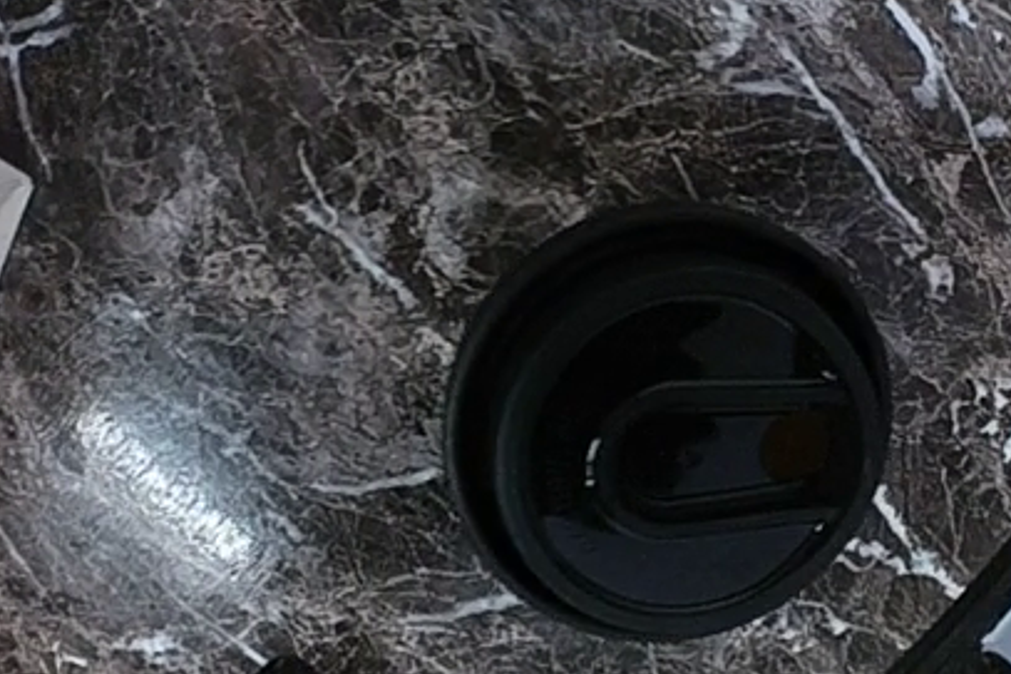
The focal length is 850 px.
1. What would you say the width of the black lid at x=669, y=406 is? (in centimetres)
approximately 8.0 centimetres
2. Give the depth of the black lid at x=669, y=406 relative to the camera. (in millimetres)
approximately 145 millimetres
